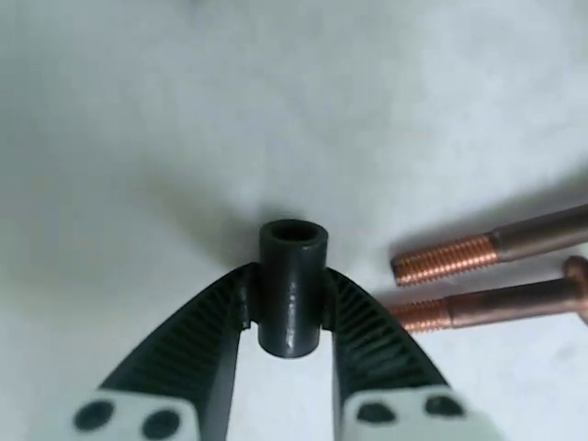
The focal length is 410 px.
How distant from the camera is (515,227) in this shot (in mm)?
128

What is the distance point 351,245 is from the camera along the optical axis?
0.449 ft

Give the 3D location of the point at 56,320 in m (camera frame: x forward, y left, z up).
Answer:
(0.155, 0.091, -0.037)

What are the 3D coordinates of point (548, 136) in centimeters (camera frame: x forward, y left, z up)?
(11.8, -7.0, 2.4)

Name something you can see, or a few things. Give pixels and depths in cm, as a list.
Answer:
- held sleeve [291, 299]: 12.4 cm

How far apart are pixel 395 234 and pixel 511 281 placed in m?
0.04

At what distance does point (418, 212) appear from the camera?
0.426ft

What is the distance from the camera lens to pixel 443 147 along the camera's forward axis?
121 mm

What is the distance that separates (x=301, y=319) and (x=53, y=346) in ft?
0.34

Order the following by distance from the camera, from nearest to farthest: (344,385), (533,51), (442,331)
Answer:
(344,385), (533,51), (442,331)

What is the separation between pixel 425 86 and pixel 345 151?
2.8cm

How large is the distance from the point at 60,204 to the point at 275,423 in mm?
121

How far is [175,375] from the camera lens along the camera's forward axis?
0.09 m

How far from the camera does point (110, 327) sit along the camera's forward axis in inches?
6.12

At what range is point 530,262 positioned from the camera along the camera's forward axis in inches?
5.38

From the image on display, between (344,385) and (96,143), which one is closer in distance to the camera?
(344,385)

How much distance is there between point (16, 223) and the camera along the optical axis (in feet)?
0.45

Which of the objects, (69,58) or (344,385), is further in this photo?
(69,58)
